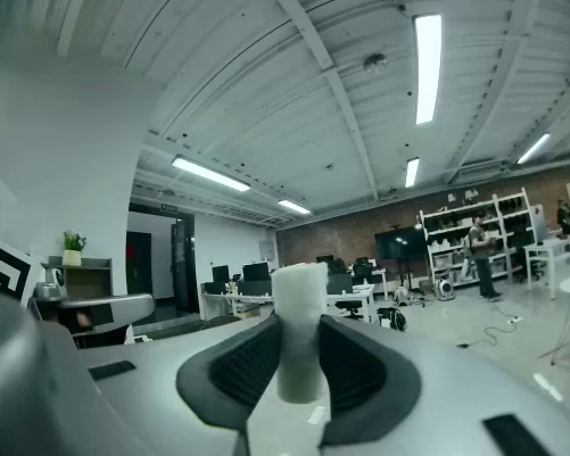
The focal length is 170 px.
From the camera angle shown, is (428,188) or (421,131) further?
(428,188)

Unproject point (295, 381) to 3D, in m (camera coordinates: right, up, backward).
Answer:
(0.005, -0.102, -0.091)

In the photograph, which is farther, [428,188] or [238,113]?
[428,188]

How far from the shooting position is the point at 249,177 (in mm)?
2963

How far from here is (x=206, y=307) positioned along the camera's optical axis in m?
3.360

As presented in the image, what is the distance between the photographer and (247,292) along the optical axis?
2.663 meters

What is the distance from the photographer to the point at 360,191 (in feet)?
12.301

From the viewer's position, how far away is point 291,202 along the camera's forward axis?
345.6 centimetres

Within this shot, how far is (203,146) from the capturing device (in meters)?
2.045

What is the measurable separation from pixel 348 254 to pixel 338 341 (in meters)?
4.500

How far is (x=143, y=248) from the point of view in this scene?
3.128 metres

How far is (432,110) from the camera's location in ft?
3.711

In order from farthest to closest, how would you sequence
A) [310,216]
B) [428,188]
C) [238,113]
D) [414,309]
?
[310,216] → [428,188] → [414,309] → [238,113]

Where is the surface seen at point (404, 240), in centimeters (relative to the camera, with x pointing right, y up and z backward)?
(274.3, -27.3, -342.3)

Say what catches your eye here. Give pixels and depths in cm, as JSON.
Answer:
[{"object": "small white cylinder", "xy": [299, 306], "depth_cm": 9.8}]

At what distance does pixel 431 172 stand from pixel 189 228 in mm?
5432

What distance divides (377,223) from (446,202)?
178.2cm

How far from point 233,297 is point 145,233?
244.3cm
